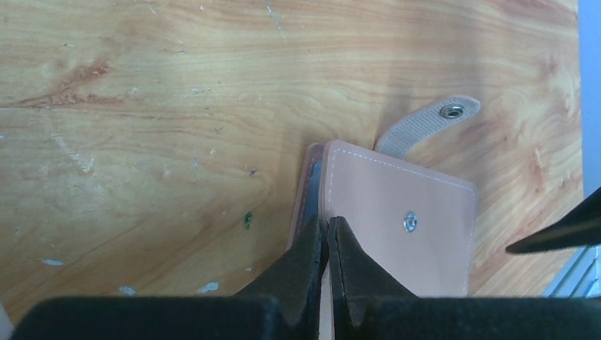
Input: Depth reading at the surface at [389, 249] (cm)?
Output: 17.4 centimetres or so.
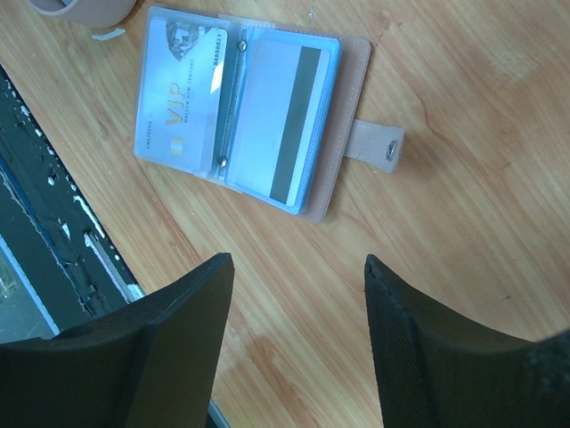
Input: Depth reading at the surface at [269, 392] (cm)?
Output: 27.7 centimetres or so.
